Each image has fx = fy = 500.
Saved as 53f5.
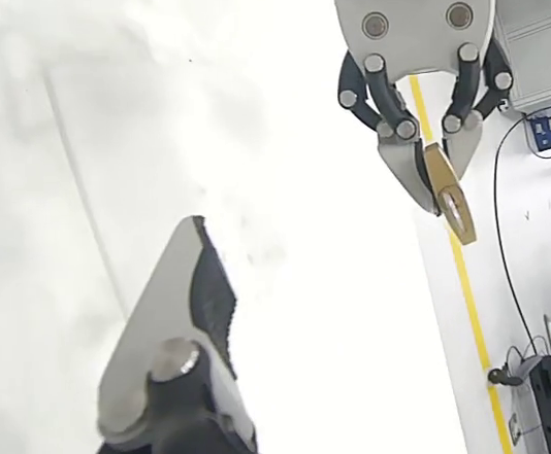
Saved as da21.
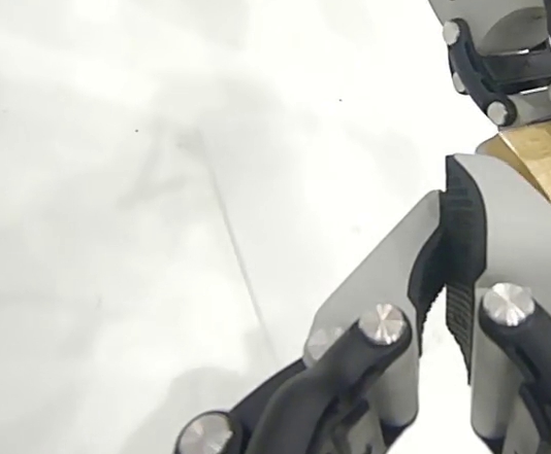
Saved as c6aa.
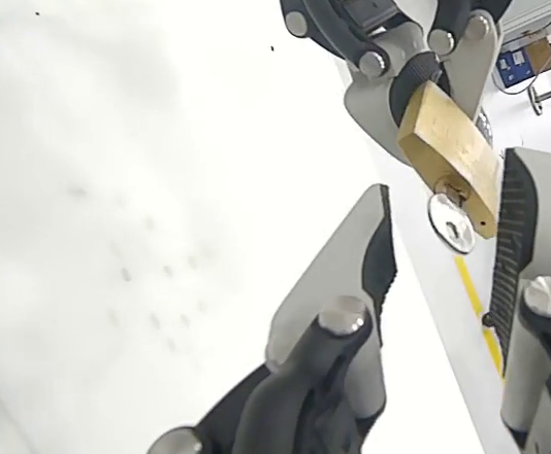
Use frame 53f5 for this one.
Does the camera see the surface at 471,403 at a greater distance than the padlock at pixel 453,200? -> Yes.
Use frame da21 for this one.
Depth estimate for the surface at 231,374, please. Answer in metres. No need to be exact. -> 0.3
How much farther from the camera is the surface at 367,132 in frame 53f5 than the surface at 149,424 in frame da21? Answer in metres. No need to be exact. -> 0.3
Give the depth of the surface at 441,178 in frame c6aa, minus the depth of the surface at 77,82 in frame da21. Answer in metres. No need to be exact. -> -0.2
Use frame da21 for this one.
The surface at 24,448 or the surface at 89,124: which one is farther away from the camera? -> surface at 89,124
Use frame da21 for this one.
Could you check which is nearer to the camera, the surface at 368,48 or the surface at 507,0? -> surface at 507,0
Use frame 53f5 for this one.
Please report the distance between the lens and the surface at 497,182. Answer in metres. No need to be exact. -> 2.9
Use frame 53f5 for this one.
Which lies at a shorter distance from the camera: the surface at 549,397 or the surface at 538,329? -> surface at 549,397
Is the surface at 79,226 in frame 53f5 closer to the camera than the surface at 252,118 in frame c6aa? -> Yes.
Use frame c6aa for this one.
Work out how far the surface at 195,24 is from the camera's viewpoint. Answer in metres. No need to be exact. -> 0.4
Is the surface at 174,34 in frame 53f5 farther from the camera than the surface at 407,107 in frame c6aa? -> Yes.
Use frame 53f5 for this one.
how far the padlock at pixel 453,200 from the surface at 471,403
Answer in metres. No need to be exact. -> 2.2
